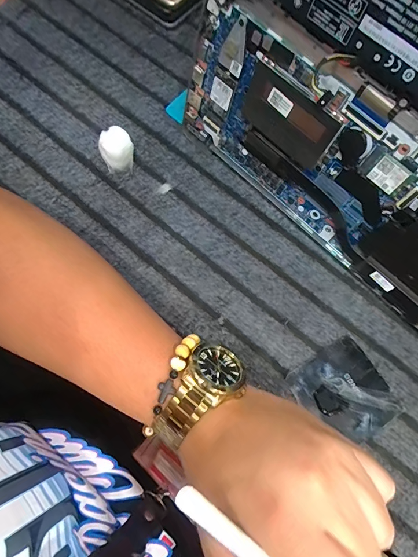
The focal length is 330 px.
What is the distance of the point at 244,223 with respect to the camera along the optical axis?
1.075ft

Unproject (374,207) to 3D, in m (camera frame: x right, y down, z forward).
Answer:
(0.126, -0.054, 0.253)

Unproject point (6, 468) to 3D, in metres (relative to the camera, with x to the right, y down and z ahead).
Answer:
(-0.142, 0.133, 0.232)

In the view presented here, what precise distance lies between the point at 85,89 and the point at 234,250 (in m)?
0.239

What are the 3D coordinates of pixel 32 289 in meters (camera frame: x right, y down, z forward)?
(-0.117, 0.007, 0.221)

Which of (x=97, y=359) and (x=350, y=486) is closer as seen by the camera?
(x=350, y=486)

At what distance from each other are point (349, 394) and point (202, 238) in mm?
193

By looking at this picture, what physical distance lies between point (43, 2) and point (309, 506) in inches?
20.83

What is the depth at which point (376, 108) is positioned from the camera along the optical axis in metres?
0.209

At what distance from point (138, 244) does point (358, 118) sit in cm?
20.7

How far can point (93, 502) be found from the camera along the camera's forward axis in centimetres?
28.4

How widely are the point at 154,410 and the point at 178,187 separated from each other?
21.4 centimetres

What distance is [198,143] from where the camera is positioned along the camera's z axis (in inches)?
13.57

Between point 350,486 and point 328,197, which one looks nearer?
point 350,486

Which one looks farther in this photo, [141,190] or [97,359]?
[141,190]

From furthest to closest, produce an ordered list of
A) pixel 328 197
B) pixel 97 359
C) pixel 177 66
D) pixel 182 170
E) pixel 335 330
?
pixel 177 66 → pixel 182 170 → pixel 335 330 → pixel 328 197 → pixel 97 359

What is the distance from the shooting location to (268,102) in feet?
0.836

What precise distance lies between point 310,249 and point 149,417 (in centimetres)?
21.5

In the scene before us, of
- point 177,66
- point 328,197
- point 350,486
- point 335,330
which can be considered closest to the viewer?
point 350,486

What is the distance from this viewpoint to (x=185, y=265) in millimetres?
314

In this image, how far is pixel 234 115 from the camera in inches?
11.43

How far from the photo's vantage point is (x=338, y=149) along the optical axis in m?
0.243

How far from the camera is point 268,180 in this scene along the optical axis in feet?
1.015
